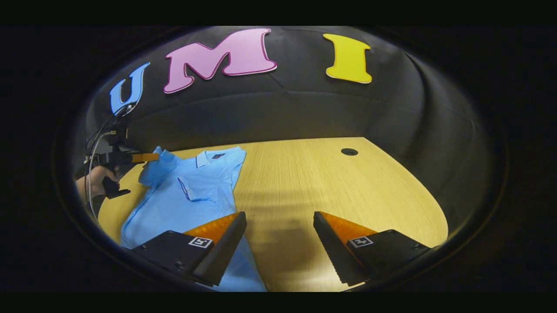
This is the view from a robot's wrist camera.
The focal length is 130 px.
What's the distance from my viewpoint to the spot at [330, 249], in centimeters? Approximately 8.5cm.
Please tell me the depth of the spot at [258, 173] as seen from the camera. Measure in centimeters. It's roughly 35.5cm from the lens.
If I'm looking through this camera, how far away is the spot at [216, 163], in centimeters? Close to 40.4cm.
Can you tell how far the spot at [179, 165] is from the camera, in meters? 0.411m.
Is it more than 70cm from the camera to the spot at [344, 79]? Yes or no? No
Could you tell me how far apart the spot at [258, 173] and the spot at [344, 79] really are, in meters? Looks like 0.456m.
